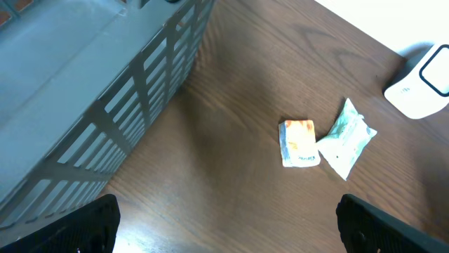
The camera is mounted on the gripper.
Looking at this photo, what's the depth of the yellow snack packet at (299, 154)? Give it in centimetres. Roughly 36.0 cm.
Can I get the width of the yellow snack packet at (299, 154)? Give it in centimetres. 5.8 cm wide.
